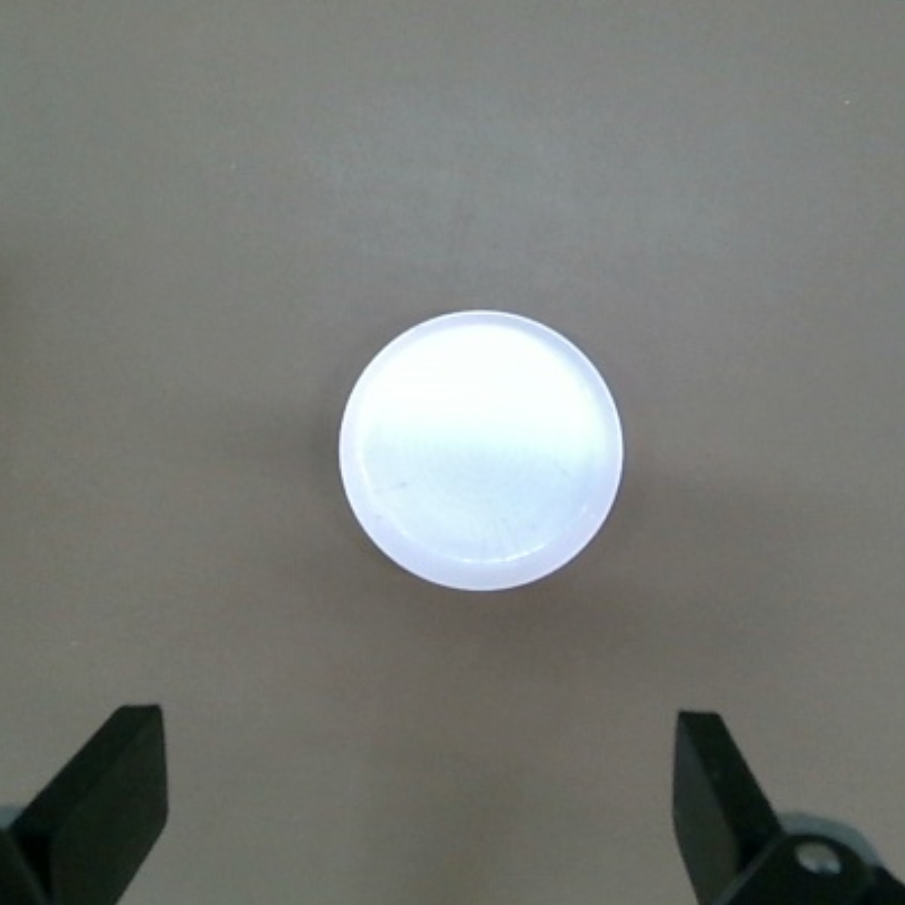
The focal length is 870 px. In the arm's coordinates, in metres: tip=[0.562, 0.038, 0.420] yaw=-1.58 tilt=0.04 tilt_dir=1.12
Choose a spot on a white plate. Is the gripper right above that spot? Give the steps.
White plate: at (483, 452)
Going straight down, the gripper lands at: (486, 443)
Error right in the picture ≈ -0.001 m
Error up in the picture ≈ -0.006 m
Picture right, in the arm's axes = (cos(yaw), sin(yaw)) = (cos(-1.58), sin(-1.58)) = (-0.009, -1.000)
Picture up, in the arm's axes = (-sin(yaw), cos(yaw)) = (1.000, -0.009)
Move = error right × picture right + error up × picture up = -0.001 × (-0.009, -1.000) + (-0.006) × (1.000, -0.009) = (-0.006, 0.001) m
Goal = tip + move = (0.562, 0.038) + (-0.006, 0.001) = (0.556, 0.039) m
Length of the move = √((-0.006)² + 0.001²) = 0.006 m
Lined up (within 0.02 m)? 0.006 < 0.02, so yes
